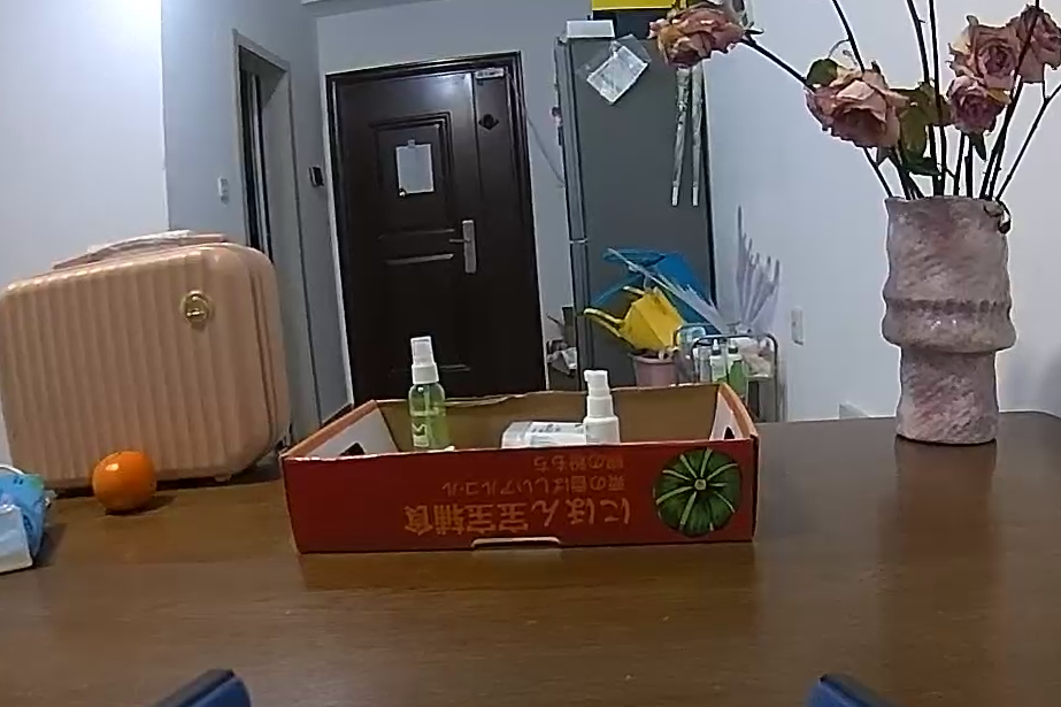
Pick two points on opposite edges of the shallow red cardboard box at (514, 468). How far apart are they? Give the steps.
Real size ≈ 32.4 cm
Endpoints: (283, 474), (757, 462)
Apparent size = √((757 − 283)² + (474 − 462)²) = 474 px
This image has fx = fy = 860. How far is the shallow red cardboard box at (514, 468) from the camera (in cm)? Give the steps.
Depth = focal length × real size / apparent size = 860 × 32.4 / 474 = 58.8 cm
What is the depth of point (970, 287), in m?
0.71
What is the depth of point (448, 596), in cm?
51.2
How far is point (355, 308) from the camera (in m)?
5.05
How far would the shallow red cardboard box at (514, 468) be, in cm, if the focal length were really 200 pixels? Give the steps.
Depth = focal length × real size / apparent size = 200 × 32.4 / 474 = 13.7 cm
